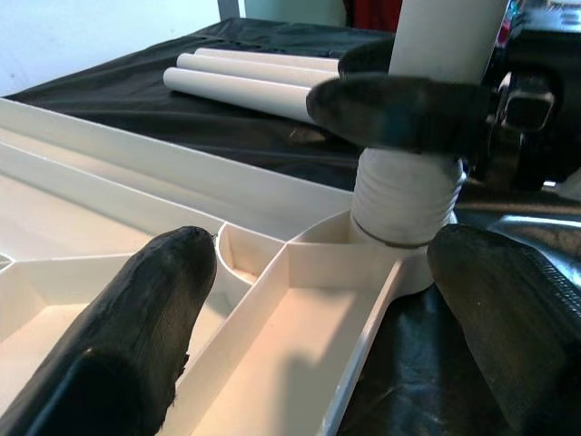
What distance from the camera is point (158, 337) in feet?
0.214

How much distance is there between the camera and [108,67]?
55.4 centimetres

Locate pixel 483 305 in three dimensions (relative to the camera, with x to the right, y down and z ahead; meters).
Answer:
(0.039, 0.018, 0.076)

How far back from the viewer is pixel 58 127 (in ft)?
1.097

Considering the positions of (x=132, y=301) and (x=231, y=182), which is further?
(x=231, y=182)

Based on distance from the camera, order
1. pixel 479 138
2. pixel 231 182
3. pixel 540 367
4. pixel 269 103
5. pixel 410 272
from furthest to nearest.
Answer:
pixel 269 103
pixel 231 182
pixel 410 272
pixel 479 138
pixel 540 367

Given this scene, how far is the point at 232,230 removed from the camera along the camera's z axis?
0.190 metres

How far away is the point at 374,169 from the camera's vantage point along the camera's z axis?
16.2cm

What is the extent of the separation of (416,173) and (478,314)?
8.4cm

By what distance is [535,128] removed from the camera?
0.120m

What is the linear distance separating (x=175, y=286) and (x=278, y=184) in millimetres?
155

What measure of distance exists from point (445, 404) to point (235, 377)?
0.271 ft

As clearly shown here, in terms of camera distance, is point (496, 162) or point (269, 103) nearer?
point (496, 162)

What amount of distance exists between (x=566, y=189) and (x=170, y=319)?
0.151 meters

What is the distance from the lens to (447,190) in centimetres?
15.6

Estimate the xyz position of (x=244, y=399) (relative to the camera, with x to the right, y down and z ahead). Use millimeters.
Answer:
(-19, 69, 141)

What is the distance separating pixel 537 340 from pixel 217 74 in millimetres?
414

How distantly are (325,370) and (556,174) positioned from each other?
116 mm

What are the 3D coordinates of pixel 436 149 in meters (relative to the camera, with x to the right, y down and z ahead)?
(0.052, -0.025, 0.134)

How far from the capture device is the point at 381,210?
169mm

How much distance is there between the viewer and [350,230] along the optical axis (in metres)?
0.192

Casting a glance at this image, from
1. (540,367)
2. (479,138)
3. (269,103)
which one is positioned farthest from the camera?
(269,103)

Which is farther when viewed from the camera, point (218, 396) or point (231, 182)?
point (231, 182)
